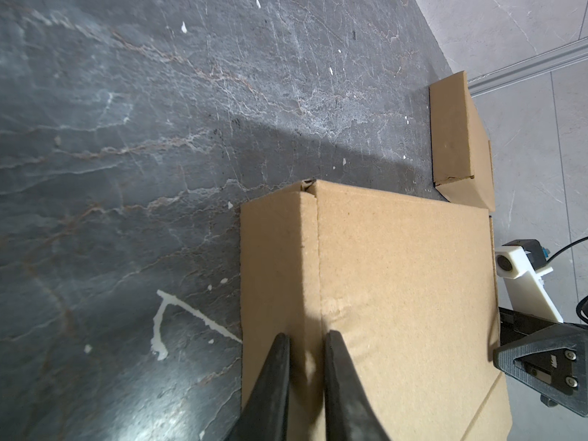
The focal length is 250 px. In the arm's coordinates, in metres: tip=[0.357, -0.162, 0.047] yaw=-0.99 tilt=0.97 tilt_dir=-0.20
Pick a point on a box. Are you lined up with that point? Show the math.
Box: pixel (461, 144)
Where the gripper would land if lowered vertically: (264, 336)
Gap right in the image ~ 0.337 m
Gap up in the image ~ 0.181 m
Image right, in the arm's axes = (cos(yaw), sin(yaw)) = (cos(-0.99), sin(-0.99)) = (0.549, -0.836)
Image up, in the arm's axes = (-sin(yaw), cos(yaw)) = (0.836, 0.549)
Move = gap right * image right + gap up * image up = 0.337 * (0.549, -0.836) + 0.181 * (0.836, 0.549) = (0.336, -0.182) m
New position = tip + move = (0.357, -0.162) + (0.336, -0.182) = (0.693, -0.344) m
Distance to move = sqrt(0.336**2 + (-0.182)**2) = 0.382 m
Lined up (within 0.02 m)? 0.382 >= 0.02, so no
